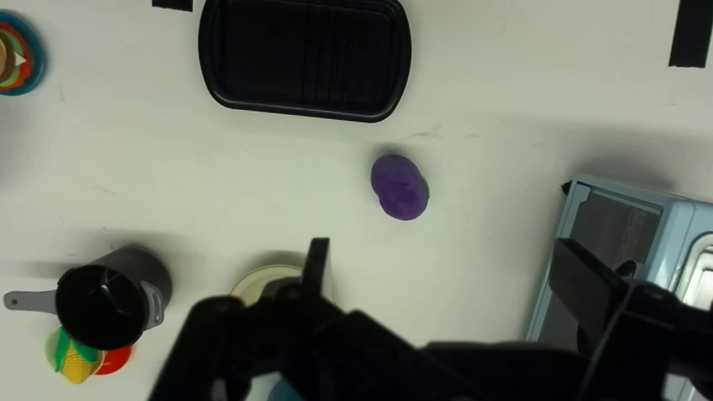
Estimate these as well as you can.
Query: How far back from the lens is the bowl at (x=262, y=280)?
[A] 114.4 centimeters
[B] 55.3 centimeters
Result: B
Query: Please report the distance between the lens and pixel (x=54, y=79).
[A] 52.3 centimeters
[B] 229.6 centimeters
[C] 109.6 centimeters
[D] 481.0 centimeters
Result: A
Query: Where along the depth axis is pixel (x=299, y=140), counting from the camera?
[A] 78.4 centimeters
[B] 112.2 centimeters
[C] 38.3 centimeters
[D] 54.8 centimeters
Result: D
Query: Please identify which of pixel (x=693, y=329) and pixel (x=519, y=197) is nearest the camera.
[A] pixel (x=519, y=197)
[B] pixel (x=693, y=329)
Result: B
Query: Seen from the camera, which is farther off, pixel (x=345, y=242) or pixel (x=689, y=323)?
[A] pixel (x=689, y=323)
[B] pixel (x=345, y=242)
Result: B
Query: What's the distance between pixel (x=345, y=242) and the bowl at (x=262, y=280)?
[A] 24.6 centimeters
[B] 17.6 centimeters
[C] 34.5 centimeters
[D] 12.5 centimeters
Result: D
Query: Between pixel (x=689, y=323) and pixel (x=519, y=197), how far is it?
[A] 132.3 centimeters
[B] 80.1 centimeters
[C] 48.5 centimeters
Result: C
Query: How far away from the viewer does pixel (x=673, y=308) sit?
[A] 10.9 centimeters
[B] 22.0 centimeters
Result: A
